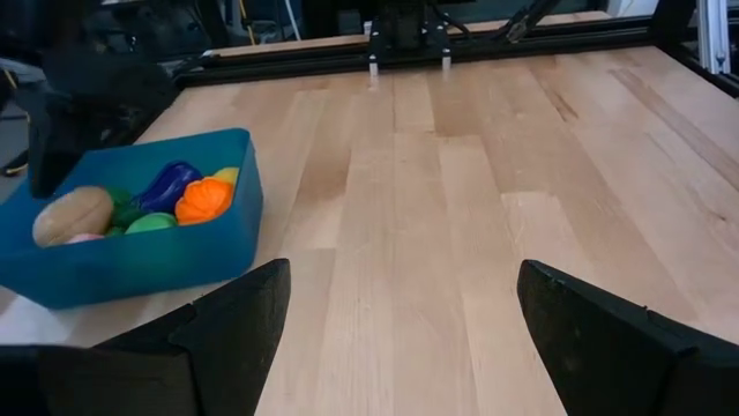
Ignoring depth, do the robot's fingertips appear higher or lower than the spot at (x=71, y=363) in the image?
Higher.

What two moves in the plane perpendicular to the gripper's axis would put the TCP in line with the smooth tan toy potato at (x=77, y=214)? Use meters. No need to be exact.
Left by 0.24 m / down by 0.04 m.

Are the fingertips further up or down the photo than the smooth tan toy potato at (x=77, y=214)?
Down.

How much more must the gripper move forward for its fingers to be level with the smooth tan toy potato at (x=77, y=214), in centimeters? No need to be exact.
17 cm.

